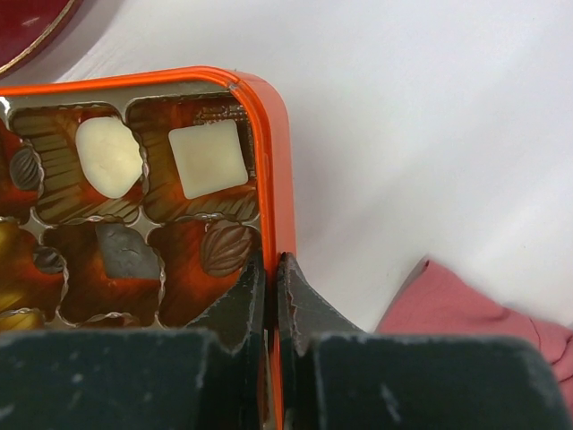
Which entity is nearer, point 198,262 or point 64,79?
point 198,262

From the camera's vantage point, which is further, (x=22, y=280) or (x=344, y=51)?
(x=344, y=51)

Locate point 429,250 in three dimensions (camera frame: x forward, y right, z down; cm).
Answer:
(29.1, 10.6, 2.6)

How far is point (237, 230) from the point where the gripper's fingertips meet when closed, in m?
0.03

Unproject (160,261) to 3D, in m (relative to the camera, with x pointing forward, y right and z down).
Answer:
(0.180, -0.059, 0.022)

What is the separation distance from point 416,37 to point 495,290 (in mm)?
199

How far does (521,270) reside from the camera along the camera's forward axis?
306 mm

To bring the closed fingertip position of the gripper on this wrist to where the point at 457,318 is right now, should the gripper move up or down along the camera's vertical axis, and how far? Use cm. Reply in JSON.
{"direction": "down", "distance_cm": 6.1}

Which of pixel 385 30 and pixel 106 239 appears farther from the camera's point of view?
pixel 385 30

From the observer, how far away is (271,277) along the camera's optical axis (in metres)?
0.12

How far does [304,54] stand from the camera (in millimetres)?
259

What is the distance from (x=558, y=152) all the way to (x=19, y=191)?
36.3 cm

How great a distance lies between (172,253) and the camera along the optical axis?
0.18 meters

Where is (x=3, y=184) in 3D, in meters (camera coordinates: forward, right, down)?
(0.190, -0.143, -0.016)

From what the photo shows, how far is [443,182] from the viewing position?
28.6 cm

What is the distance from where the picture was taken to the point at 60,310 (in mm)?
190

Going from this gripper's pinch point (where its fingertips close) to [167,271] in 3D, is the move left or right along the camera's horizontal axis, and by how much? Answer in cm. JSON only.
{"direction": "left", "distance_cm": 5.1}

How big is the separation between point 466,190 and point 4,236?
29.7cm

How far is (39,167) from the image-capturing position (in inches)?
7.01

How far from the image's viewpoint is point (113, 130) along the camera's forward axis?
16.2 centimetres

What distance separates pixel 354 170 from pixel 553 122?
0.16 metres

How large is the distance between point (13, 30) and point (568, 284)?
0.43 metres

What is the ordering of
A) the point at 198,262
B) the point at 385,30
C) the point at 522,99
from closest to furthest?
the point at 198,262, the point at 385,30, the point at 522,99

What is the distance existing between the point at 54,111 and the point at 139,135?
0.127ft

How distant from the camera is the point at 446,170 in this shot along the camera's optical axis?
28.6 cm

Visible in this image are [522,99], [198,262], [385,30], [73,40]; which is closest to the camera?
[198,262]

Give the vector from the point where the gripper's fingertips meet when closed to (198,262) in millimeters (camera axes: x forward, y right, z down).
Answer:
(33, -36, 5)
